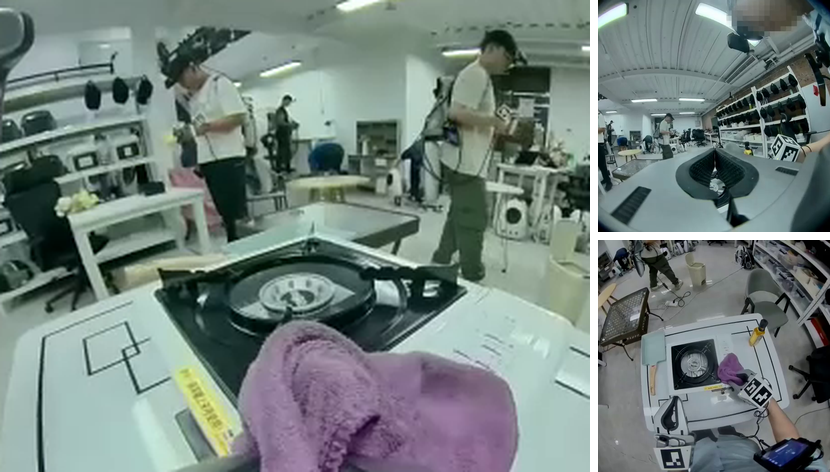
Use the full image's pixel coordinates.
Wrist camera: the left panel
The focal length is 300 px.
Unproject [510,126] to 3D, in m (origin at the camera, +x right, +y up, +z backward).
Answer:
(1.213, 0.678, -1.534)

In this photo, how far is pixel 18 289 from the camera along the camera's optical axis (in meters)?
2.269

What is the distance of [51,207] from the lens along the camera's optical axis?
2207mm

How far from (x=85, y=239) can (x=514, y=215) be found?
151.70 inches

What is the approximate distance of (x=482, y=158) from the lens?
1652 millimetres

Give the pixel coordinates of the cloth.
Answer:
(352, 414)

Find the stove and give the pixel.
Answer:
(303, 293)

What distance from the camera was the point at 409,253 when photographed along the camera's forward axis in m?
2.775

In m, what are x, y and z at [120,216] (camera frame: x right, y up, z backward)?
(-1.019, 0.142, -1.662)

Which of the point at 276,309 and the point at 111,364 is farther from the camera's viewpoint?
the point at 111,364

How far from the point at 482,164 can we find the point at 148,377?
6.436ft

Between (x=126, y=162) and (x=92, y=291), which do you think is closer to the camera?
(x=92, y=291)

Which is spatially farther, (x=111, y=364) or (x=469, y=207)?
(x=469, y=207)

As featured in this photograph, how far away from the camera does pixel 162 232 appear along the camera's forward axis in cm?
343.7

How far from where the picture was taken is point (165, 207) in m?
1.876

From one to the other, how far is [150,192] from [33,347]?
6.053 ft

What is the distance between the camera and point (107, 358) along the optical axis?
12.68 inches

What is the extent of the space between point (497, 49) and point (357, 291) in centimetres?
206.6

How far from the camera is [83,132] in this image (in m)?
2.777
